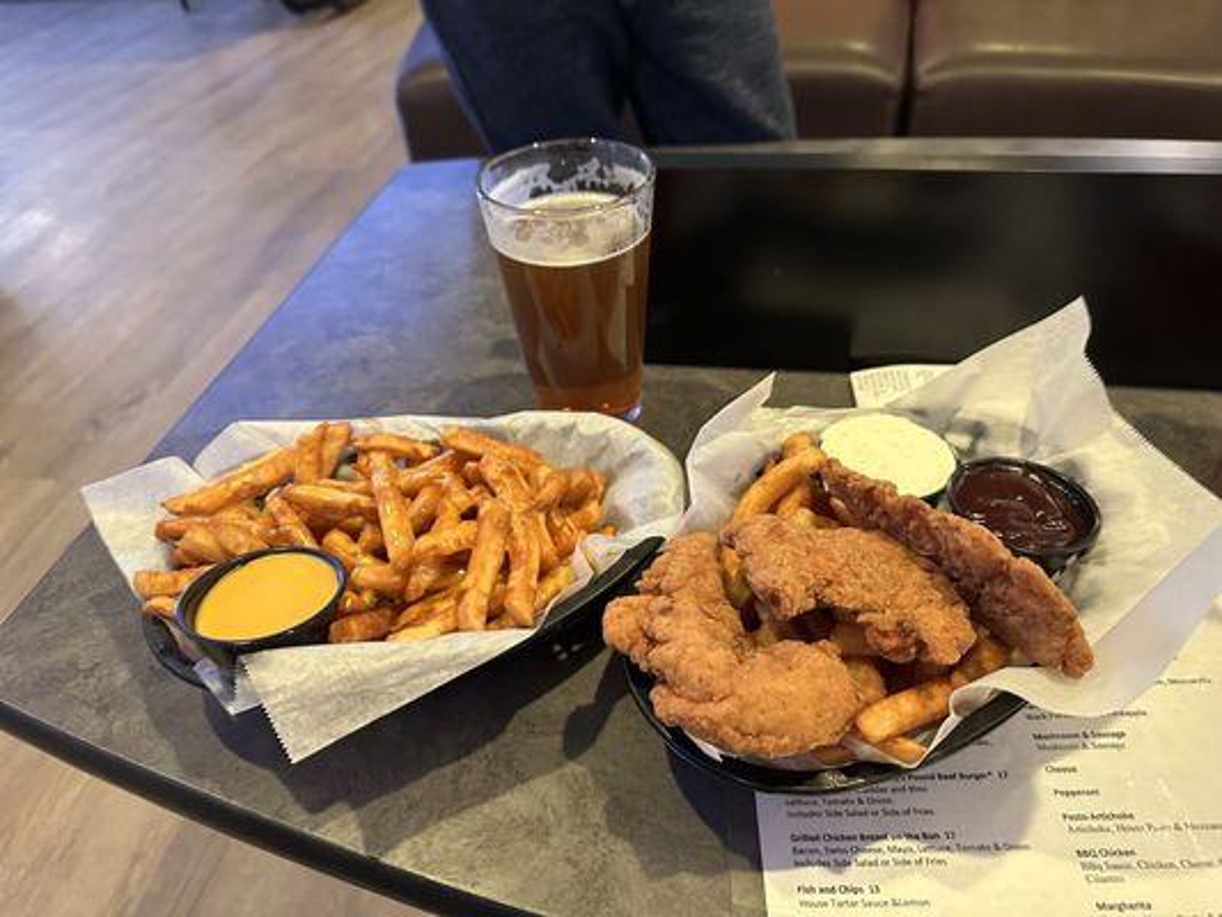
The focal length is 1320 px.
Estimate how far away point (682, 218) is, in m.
0.691
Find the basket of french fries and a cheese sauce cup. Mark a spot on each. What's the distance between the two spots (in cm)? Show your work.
Basket of french fries: at (397, 544), depth ≈ 56.5 cm
Cheese sauce cup: at (262, 601), depth ≈ 54.3 cm
Offset across the image ≈ 5.7 cm
Depth offset = 56.5 - 54.3 = 2.2 cm
Distance = sqrt(offset across the image^2 + depth offset^2) = sqrt(5.7^2 + 2.2^2) = 6.1 cm
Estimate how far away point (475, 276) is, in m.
0.826
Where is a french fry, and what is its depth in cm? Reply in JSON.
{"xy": [484, 565], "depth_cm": 55.3}
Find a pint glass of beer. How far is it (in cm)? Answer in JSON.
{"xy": [574, 267], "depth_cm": 63.2}
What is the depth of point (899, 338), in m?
0.717
